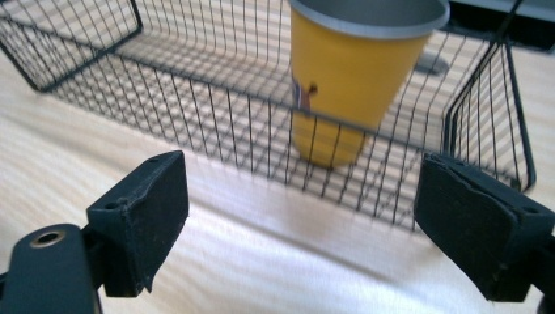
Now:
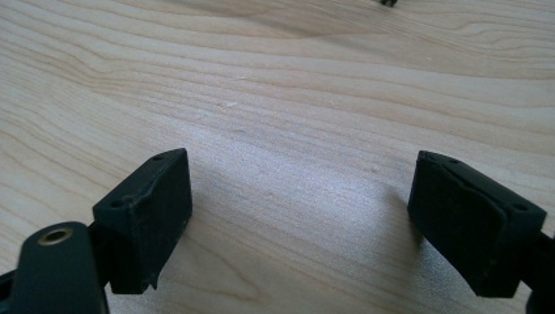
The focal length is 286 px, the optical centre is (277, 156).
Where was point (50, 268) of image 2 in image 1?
on the gripper
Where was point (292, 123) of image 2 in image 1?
out of view
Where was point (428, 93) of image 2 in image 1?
out of view
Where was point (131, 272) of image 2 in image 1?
on the gripper
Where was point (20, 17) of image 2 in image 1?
hidden
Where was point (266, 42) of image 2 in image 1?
[342, 286]
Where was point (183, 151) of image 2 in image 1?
on the gripper
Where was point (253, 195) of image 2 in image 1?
out of view
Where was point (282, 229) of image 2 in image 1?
out of view
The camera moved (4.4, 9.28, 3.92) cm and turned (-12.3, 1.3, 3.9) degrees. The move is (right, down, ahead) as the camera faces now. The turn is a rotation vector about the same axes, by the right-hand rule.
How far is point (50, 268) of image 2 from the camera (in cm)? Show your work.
Match in image 1: it moves with the camera, so can't triangulate
Estimated depth ≈ 4.7 cm
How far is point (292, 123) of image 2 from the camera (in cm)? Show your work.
Match in image 1: out of view, so can't triangulate
Estimated depth ≈ 11.9 cm
